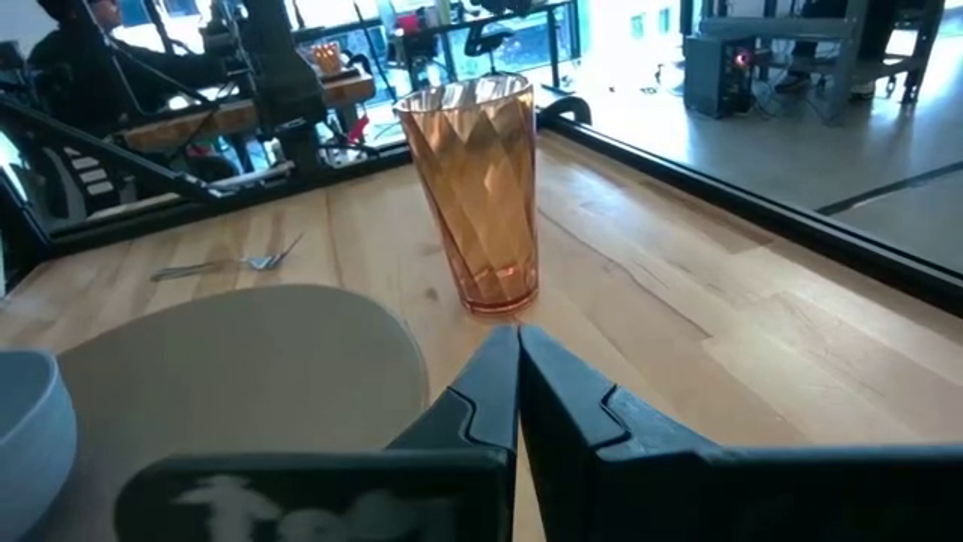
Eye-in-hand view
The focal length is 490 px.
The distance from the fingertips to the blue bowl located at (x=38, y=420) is 0.273 metres.
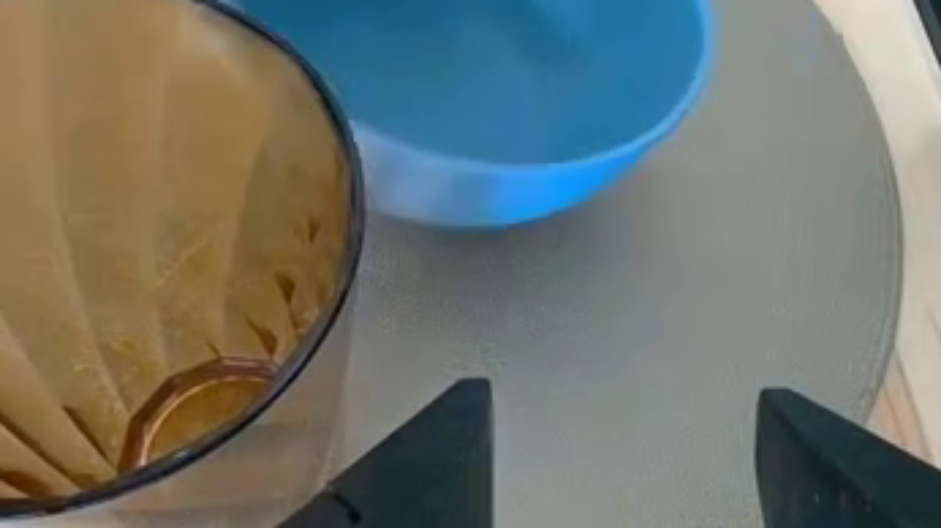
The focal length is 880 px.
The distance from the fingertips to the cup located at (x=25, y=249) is 0.140 metres.
